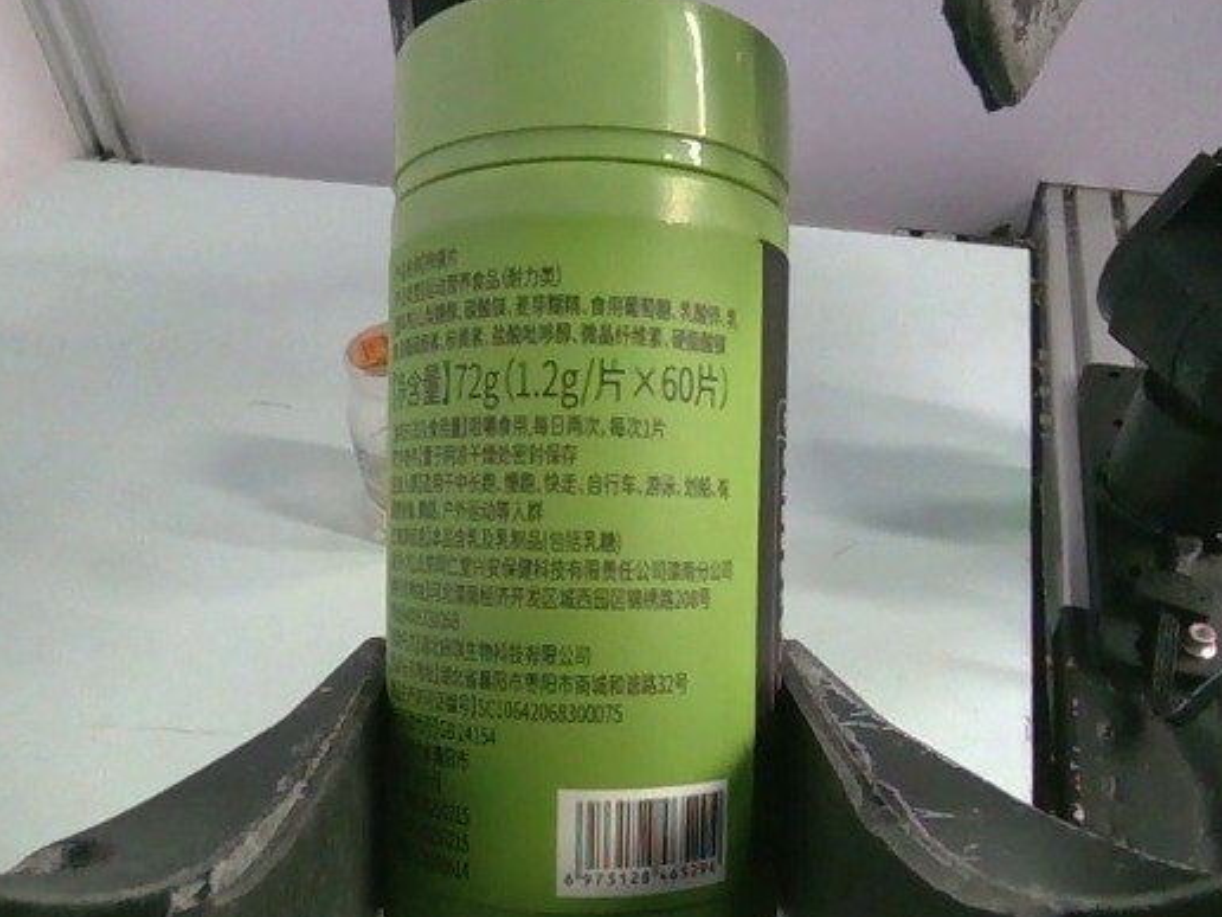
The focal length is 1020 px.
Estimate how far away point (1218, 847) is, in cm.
34.3
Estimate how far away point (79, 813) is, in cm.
37.3
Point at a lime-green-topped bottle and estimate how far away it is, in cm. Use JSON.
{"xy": [590, 181], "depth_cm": 10.5}
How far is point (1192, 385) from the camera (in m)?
0.363
